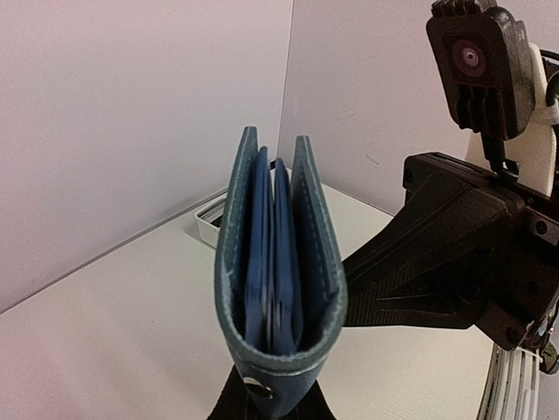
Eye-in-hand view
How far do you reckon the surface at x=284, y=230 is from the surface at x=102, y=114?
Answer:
The distance from the surface at x=284, y=230 to the surface at x=102, y=114 is 0.505 m.
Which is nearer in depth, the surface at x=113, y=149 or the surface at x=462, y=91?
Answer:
In this photo, of the surface at x=113, y=149 and the surface at x=462, y=91, the one closer to the camera is the surface at x=462, y=91.
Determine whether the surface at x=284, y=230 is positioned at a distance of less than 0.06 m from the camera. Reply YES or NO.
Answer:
NO
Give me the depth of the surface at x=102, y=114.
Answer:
The camera's distance to the surface at x=102, y=114 comes out to 0.446 m.
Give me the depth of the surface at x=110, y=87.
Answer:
The distance between the lens and the surface at x=110, y=87 is 0.436 m.
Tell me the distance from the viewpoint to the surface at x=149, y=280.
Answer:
The distance between the lens and the surface at x=149, y=280 is 0.496 m.
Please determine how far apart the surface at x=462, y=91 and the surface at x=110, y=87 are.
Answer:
Measured in 3D, the distance from the surface at x=462, y=91 to the surface at x=110, y=87 is 0.515 m.
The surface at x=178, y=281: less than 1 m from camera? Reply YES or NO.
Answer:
YES
